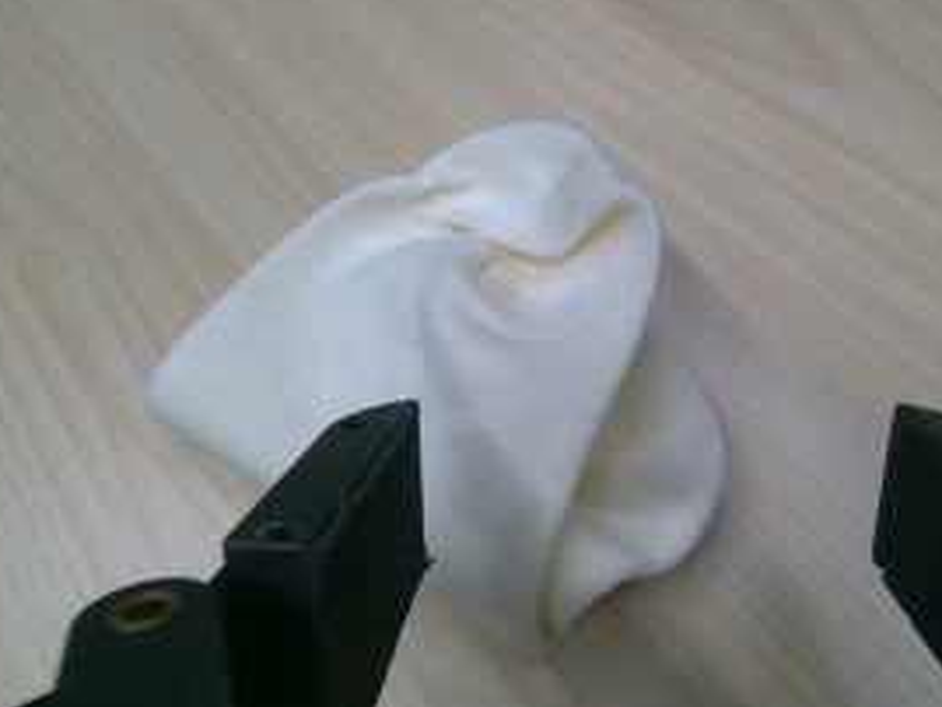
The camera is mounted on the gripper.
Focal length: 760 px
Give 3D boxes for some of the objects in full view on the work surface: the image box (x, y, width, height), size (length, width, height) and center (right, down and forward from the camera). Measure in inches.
white cloth: [147, 122, 574, 529]; [3.8, 3.1, 1.2]; [0.1, -0.1, 5.4] in

